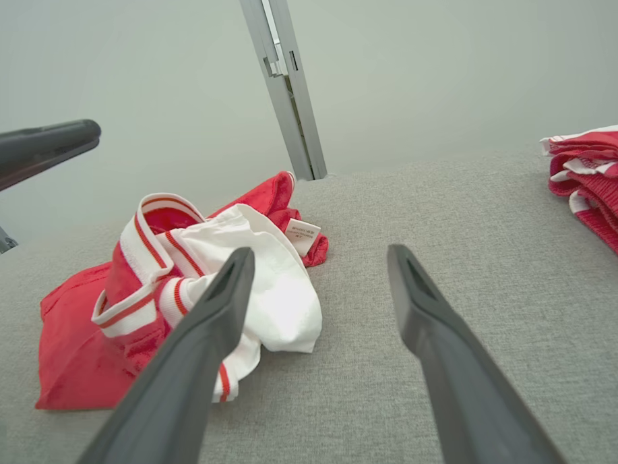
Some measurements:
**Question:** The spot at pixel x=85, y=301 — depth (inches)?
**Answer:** 11.6 inches

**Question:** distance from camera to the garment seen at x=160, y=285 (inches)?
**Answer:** 7.3 inches

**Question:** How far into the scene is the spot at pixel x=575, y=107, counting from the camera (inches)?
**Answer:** 23.7 inches

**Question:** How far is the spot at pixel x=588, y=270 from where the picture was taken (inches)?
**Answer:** 8.6 inches

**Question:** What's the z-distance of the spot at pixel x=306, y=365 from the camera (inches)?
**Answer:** 8.4 inches

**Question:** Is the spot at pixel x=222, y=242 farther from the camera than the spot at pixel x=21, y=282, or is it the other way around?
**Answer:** The spot at pixel x=21, y=282

